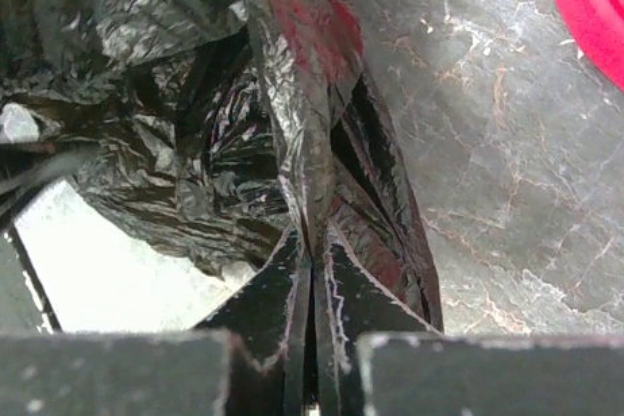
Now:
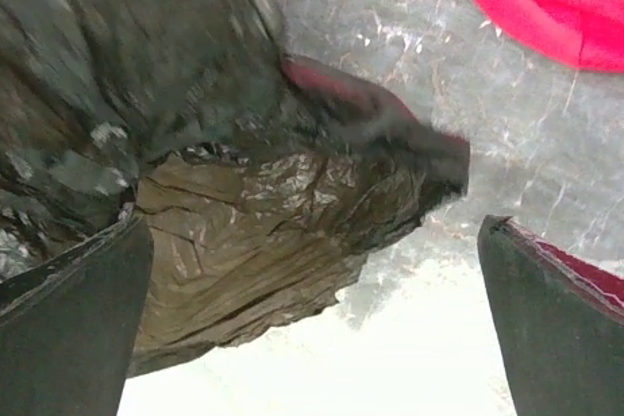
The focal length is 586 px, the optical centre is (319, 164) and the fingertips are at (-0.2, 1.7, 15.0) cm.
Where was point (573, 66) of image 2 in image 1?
out of view
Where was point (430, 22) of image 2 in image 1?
[505, 24]
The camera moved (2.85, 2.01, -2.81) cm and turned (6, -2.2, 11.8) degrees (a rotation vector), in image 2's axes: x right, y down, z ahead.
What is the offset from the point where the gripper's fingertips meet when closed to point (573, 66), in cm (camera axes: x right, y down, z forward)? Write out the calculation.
Same point in image 1: out of view, so can't triangulate
Estimated depth ≈ 26.7 cm
Right of the camera = (x − centre x) × depth ÷ focal length = (573 − 319) × 26.7 ÷ 586 = 11.6 cm
Down from the camera = (y − centre y) × depth ÷ focal length = (66 − 164) × 26.7 ÷ 586 = -4.5 cm
Offset = (right, down, depth) − fingertips = (11.6, -4.5, 26.7) − (-0.2, 1.7, 15.0) = (11.8, -6.2, 11.7) cm
If I closed now, would that point be between the fingertips? no
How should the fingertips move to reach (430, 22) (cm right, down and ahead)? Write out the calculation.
Same point in image 1: (505, 24)
Lens distortion: small
With the camera's turn undone = (505, 24) rotated by (-6, 2.2, -11.8) degrees = (499, 49)
Parallax in x = 499 − 430 = 69 px
Pixels from centre = 499 − 319 = 180 px
Depth = (focal length × move right − pixels from centre × move ahead) ÷ parallax = (586 × 2.85 − 180 × (-2.81)) ÷ 69 = (1670.1 − (-505.8)) ÷ 69 = 2175.9 ÷ 69 = 31.5 cm
Right of the camera = (x − centre x) × depth ÷ focal length = (430 − 319) × 31.5 ÷ 586 = 6.0 cm
Down from the camera = (y − centre y) × depth ÷ focal length = (22 − 164) × 31.5 ÷ 586 = -7.6 cm
Offset = (right, down, depth) − fingertips = (6.0, -7.6, 31.5) − (-0.2, 1.7, 15.0) = (6.2, -9.3, 16.5) cm
If I closed now, would that point be between the fingertips? no
